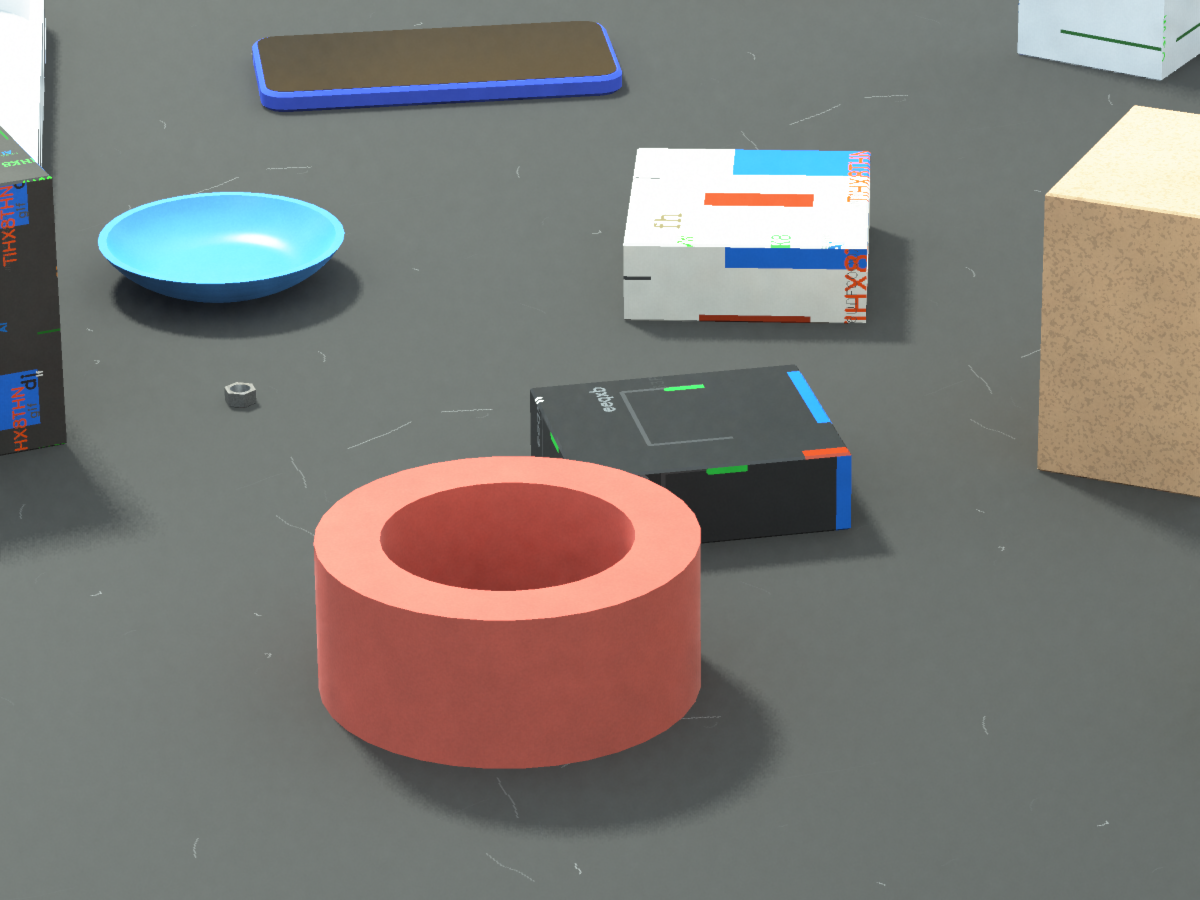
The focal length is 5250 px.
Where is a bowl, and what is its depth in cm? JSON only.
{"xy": [221, 245], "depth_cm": 189.0}
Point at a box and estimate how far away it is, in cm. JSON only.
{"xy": [748, 236], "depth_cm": 182.6}
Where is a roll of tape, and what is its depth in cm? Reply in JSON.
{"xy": [508, 648], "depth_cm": 151.1}
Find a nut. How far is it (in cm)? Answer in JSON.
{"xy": [240, 395], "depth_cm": 176.5}
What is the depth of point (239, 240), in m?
1.89
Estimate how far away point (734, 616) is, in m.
1.62
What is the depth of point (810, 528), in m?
1.67
